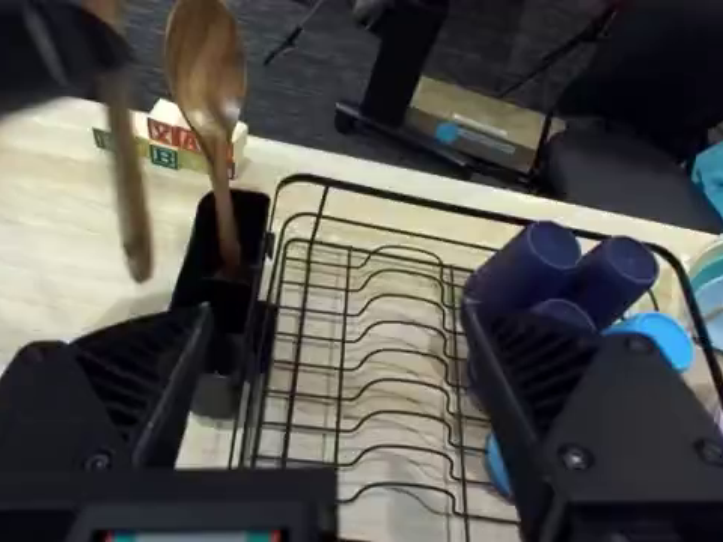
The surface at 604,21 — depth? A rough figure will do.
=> ~2.0 m
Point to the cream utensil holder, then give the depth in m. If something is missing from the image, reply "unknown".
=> unknown
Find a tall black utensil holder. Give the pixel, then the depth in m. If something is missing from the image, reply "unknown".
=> 213,258, 0.5 m
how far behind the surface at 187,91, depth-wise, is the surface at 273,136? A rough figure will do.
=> ~1.5 m
